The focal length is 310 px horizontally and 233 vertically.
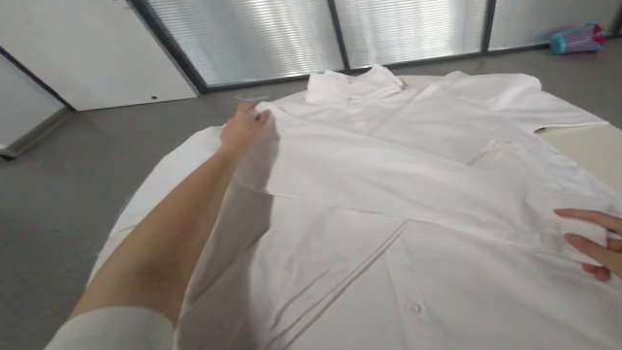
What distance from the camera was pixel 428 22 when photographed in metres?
4.813

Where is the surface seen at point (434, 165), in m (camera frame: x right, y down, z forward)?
(0.184, -0.015, 0.451)

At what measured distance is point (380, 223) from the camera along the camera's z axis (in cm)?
41.4

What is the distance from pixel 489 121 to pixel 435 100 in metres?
0.119

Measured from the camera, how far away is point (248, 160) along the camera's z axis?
53.2 centimetres

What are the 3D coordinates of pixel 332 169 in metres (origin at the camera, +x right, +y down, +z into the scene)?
(0.033, -0.012, 0.494)

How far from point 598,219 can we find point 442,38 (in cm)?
597.9

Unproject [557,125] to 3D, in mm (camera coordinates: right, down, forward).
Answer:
(418, -98, 452)

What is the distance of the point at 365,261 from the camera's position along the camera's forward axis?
392 millimetres

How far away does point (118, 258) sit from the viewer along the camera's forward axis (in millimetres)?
342

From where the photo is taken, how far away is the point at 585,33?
1570mm

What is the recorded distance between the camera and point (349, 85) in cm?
61.8

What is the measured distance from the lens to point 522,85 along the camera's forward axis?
0.533 metres

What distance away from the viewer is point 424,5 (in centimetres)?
504.8

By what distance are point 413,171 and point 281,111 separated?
1.020 feet
